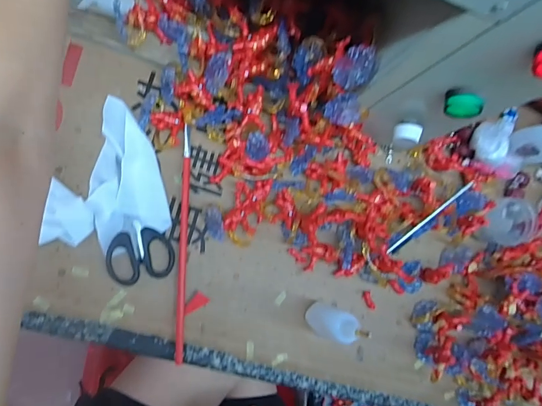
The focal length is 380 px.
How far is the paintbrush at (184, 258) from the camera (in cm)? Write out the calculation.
Edge pixels: (188, 124), (178, 364)
Real size across the view ≈ 24.8 cm
Size in the image = √((188 − 178)² + (364 − 124)²) = 240 px
Depth = focal length × real size ÷ size in the image = 380 × 24.8 ÷ 240 = 39.3 cm
